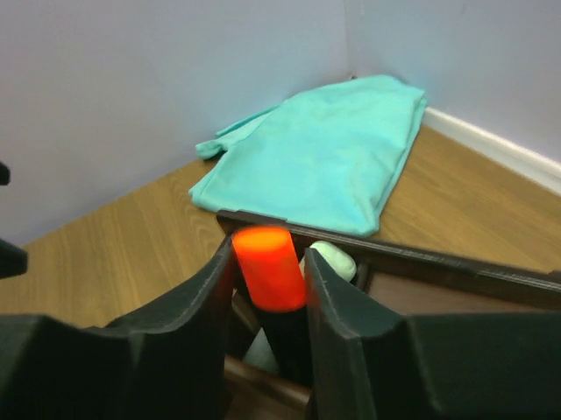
How far in front of the end effector tip, along its axis, is the teal cloth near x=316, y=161? Give it in centimeters. 24.4
The gripper needs to line up with the orange marker near x=264, y=248; what side-to-side move does that take? Give it in centimeters. left: 0.1
By how much, and which way, is the teal cloth off to the side of the gripper? Give it in centimeters. right: 5.0
What's the camera depth reading for the orange marker near x=264, y=248? Give it in centimeters. 12.9
